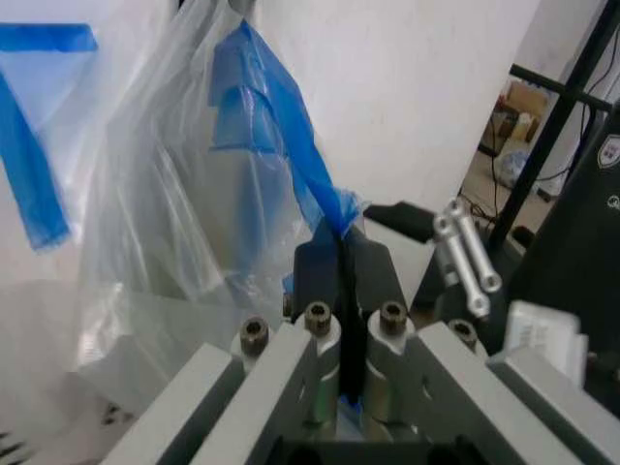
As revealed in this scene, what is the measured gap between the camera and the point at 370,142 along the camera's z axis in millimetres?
431

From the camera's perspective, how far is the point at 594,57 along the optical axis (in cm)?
102.0

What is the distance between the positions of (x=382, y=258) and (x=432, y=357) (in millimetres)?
42

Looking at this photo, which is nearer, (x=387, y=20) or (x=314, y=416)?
(x=314, y=416)

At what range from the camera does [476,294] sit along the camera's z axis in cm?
19.9

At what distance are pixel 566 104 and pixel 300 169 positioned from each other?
4.316 feet

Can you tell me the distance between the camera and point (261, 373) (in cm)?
6.8

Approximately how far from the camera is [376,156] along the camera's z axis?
1.471 ft

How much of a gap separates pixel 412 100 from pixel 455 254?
27.1 cm

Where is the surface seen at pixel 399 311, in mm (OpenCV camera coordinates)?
(25, 16, 86)

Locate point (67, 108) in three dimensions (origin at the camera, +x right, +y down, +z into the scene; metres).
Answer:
(-0.185, -0.072, 0.239)

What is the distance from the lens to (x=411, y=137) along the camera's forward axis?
0.470 m

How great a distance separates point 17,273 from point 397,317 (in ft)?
1.102

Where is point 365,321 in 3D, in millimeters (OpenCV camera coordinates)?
(16, 19, 89)

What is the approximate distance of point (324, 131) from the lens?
1.252 ft

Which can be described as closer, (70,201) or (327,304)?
(327,304)

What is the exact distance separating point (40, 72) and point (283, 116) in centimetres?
19.7

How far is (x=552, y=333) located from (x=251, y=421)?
0.473 feet

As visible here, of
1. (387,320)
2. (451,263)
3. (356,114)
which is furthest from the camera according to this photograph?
(356,114)

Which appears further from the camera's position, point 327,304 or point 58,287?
point 58,287

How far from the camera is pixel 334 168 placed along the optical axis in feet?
1.369

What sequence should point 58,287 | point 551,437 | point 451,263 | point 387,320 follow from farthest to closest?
point 58,287 > point 451,263 > point 387,320 > point 551,437

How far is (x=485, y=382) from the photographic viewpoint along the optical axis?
2.50 inches
